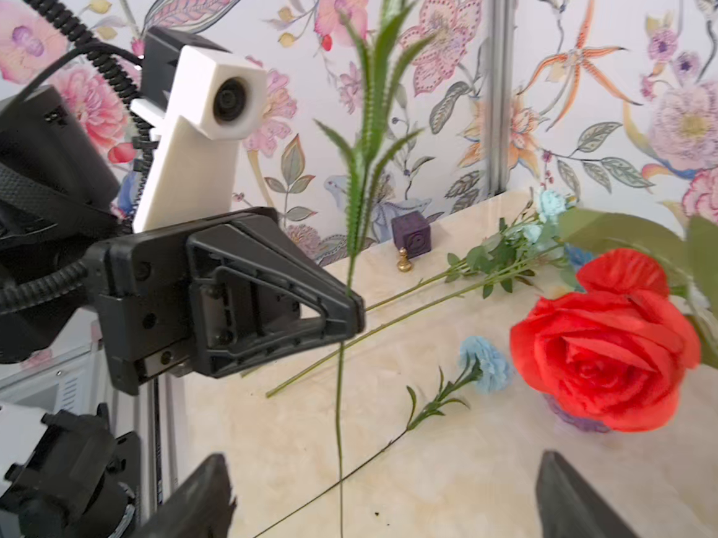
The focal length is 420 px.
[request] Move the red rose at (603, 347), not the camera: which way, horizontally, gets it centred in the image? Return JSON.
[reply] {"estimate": "left"}
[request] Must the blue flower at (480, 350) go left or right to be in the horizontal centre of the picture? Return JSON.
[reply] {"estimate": "left"}
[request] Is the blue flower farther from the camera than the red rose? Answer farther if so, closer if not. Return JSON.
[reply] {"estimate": "farther"}
